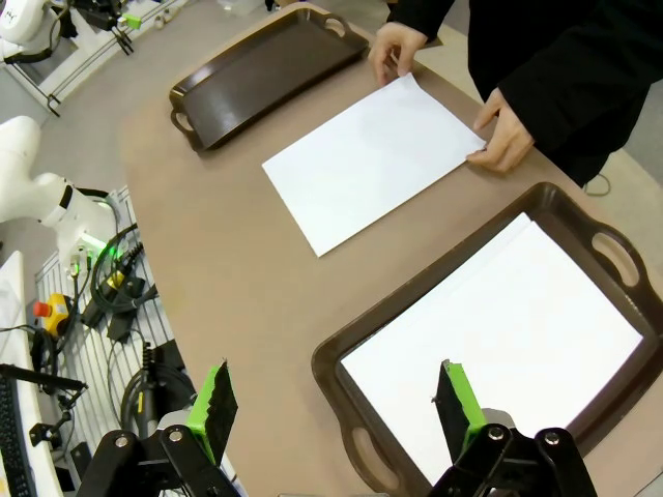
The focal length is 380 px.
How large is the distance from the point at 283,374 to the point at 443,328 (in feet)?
0.664

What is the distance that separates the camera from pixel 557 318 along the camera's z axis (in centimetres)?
36.0

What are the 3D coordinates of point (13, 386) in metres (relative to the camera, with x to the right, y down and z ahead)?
(-0.776, 0.316, 0.676)

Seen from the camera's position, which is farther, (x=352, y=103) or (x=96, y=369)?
(x=96, y=369)

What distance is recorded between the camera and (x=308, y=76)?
649 mm

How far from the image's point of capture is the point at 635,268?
336 mm

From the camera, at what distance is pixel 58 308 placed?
747mm

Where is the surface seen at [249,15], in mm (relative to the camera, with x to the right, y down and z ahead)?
(-541, -1795, 2314)

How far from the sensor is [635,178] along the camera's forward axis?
112.9 cm

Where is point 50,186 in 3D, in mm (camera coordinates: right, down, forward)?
(-588, -159, 652)

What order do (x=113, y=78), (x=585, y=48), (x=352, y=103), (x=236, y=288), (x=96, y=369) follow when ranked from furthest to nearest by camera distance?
1. (x=113, y=78)
2. (x=96, y=369)
3. (x=352, y=103)
4. (x=236, y=288)
5. (x=585, y=48)

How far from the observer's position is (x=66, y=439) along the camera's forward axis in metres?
0.669

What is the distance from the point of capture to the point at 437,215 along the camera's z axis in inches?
18.32

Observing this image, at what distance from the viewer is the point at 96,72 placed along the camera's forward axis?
299.9cm

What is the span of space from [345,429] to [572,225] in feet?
1.174

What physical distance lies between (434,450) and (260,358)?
24.4cm

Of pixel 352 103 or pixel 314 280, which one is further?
pixel 352 103

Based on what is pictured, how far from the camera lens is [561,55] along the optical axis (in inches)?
12.93

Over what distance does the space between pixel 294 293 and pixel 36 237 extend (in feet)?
8.606

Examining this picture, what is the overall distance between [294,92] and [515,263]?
1.561ft

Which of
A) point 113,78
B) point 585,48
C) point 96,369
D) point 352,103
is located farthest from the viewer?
point 113,78

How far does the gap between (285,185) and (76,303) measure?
1.933ft

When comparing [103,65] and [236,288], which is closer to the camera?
[236,288]
